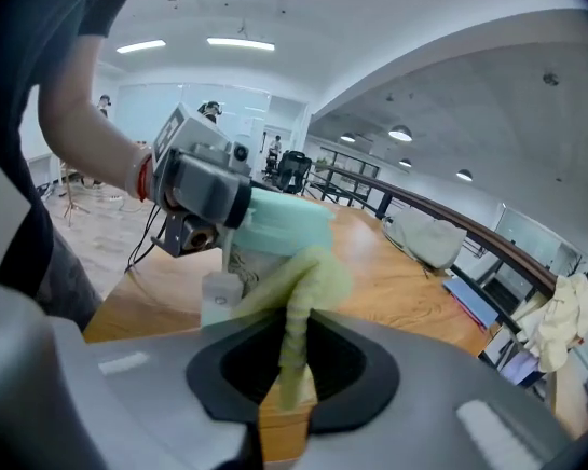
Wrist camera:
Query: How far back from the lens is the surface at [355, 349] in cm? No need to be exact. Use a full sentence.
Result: The surface at [355, 349] sits 6 cm from the camera.
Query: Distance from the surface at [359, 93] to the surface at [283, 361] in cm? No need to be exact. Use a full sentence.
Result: The distance separating the surface at [283, 361] and the surface at [359, 93] is roughly 272 cm.
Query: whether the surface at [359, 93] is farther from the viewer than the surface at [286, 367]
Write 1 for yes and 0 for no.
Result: 1
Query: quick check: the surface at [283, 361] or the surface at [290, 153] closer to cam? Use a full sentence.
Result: Out of the surface at [283, 361] and the surface at [290, 153], closest to the camera is the surface at [283, 361].
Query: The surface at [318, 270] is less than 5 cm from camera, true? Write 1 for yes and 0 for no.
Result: 0
